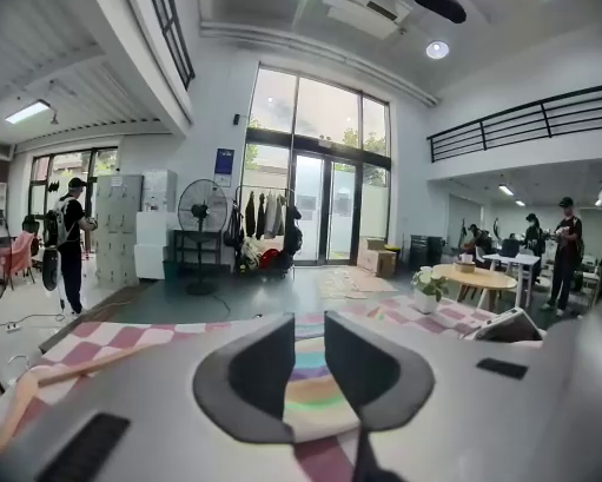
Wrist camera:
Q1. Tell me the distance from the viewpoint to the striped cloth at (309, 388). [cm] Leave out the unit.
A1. 23

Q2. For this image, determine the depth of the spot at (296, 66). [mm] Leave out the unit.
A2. 2897

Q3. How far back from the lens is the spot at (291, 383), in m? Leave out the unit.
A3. 0.24

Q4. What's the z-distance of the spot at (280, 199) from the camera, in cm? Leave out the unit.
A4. 294

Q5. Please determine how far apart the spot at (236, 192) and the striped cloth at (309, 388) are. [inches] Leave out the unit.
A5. 120

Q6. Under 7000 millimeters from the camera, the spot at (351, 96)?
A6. yep

